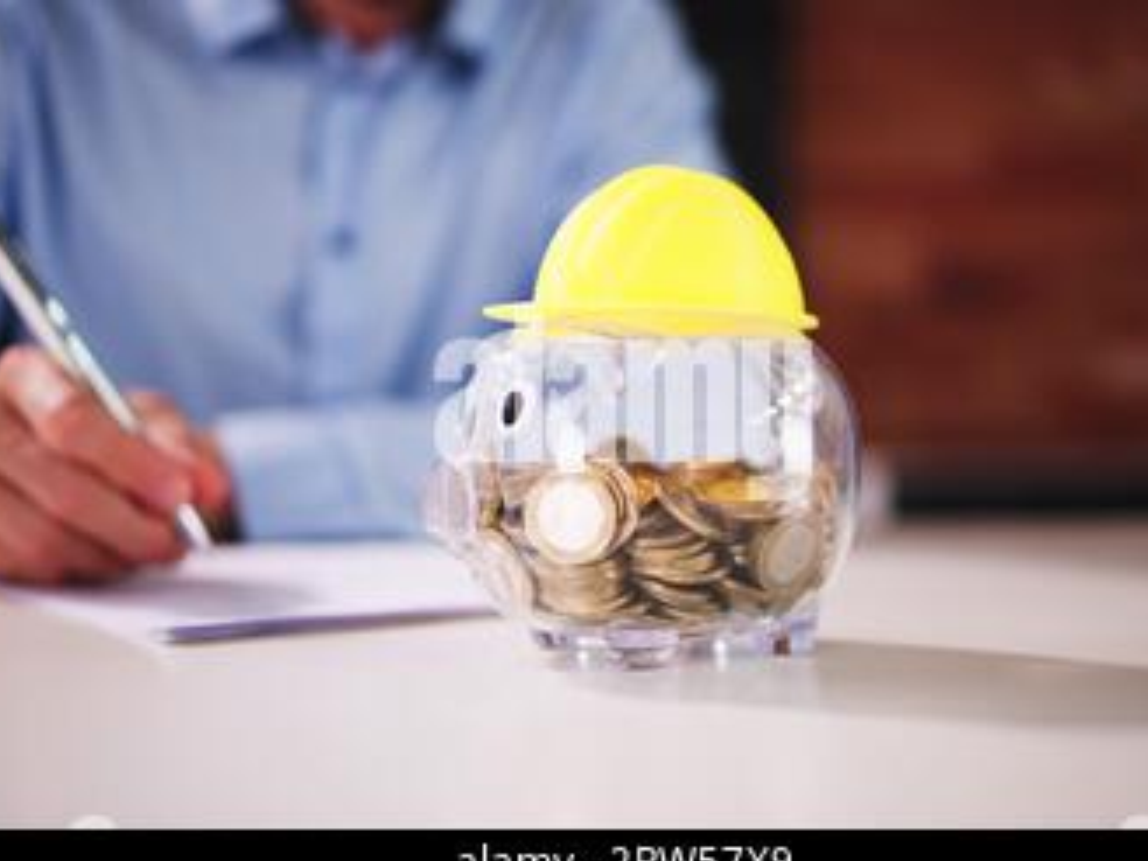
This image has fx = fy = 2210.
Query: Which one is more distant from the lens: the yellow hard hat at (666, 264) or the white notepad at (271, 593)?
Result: the white notepad
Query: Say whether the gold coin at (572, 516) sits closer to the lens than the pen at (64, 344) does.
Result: yes
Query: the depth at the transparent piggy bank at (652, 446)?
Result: ~56.5 cm
